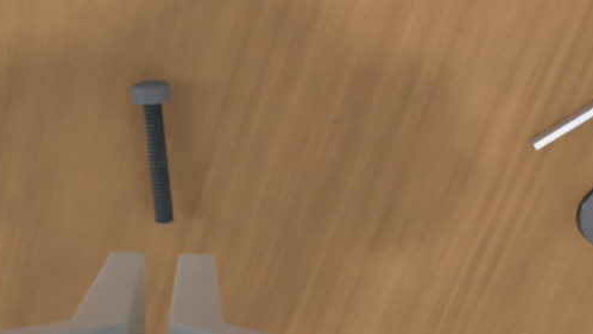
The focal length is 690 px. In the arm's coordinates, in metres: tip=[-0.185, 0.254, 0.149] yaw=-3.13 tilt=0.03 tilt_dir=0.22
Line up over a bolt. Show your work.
Bolt: at (156, 143)
Going straight down, the gripper lands at: (193, 185)
Gap right in the image ≈ -0.009 m
Gap up in the image ≈ 0.013 m
Image right, in the arm's axes = (cos(yaw), sin(yaw)) = (cos(-3.13), sin(-3.13)) = (-1.000, -0.012)
Image up, in the arm's axes = (-sin(yaw), cos(yaw)) = (0.012, -1.000)
Move = gap right × image right + gap up × image up = -0.009 × (-1.000, -0.012) + 0.013 × (0.012, -1.000) = (0.009, -0.013) m
New position = tip + move = (-0.185, 0.254) + (0.009, -0.013) = (-0.176, 0.241) m
Distance to move = √(0.009² + (-0.013)²) = 0.016 m
Lined up to begin with (within 0.02 m)? 0.016 < 0.02, so yes
